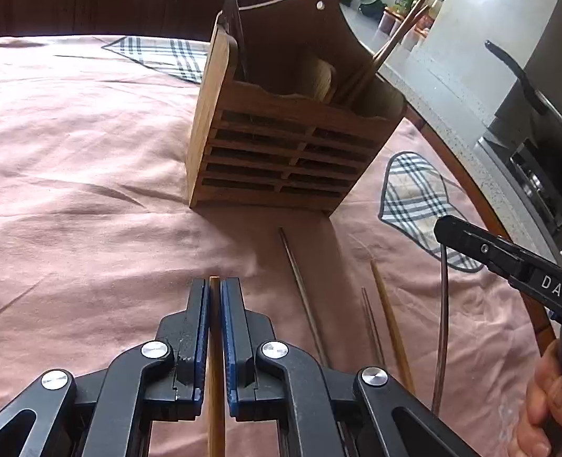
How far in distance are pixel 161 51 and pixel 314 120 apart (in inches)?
12.59

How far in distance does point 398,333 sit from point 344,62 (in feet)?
0.760

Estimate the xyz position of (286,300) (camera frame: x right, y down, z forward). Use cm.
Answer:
(0.5, 5.3, 23.8)

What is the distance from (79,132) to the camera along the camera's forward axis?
0.248 m

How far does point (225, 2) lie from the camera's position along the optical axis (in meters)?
0.174

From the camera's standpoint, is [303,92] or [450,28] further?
[450,28]

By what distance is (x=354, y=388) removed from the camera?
7.0 cm

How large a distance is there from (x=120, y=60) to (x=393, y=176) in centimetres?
39.5

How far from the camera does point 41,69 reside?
0.914 feet

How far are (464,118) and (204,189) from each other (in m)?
0.677

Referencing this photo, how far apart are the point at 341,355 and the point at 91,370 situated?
170 mm

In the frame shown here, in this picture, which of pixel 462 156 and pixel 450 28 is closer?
pixel 462 156

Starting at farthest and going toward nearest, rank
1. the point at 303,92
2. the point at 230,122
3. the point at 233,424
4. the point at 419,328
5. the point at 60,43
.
the point at 60,43 → the point at 419,328 → the point at 303,92 → the point at 230,122 → the point at 233,424

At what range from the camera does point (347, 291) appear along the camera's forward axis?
0.268m

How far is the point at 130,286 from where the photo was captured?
192mm

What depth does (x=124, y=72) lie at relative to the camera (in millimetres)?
332

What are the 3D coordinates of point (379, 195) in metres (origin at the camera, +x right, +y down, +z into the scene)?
(0.119, -0.038, 0.376)

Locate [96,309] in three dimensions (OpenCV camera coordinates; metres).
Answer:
(-0.110, 0.052, 0.172)

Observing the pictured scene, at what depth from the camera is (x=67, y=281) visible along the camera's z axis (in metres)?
0.172

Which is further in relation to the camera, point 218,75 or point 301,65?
point 301,65

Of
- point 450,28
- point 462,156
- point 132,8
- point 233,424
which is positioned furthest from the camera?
point 132,8

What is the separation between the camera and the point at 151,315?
18.7 centimetres

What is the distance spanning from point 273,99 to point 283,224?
118 millimetres
